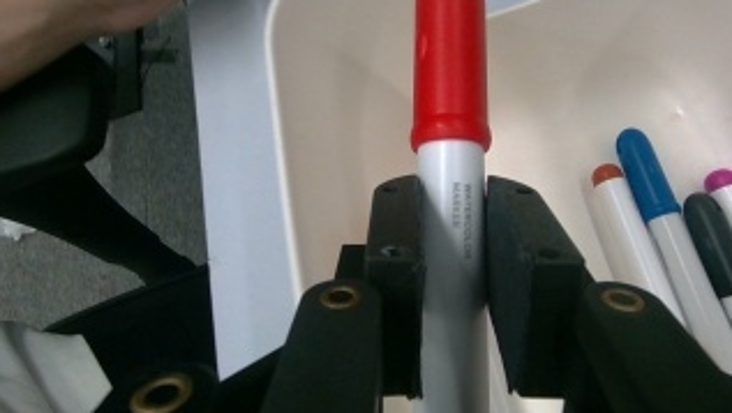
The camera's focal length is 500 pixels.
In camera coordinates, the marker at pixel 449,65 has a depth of 11 cm.
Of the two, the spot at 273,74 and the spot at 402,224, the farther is the spot at 273,74.
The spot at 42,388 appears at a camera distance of 38 cm.
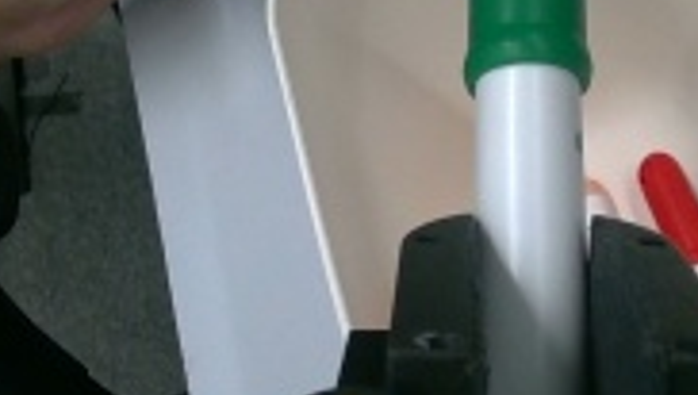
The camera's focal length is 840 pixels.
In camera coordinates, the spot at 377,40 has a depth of 25 cm.
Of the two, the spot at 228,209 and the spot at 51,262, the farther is the spot at 51,262.
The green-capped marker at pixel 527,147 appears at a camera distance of 10 cm.
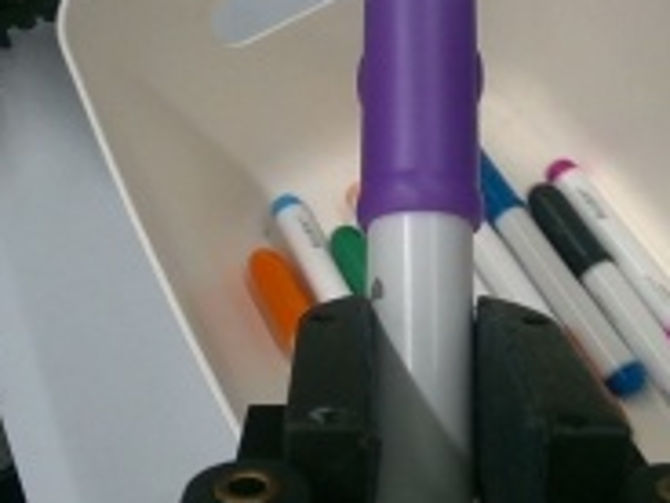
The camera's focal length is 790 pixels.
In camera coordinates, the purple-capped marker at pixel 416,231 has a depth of 10 cm.
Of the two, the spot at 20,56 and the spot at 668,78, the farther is the spot at 20,56.
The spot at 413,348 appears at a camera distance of 10 cm.
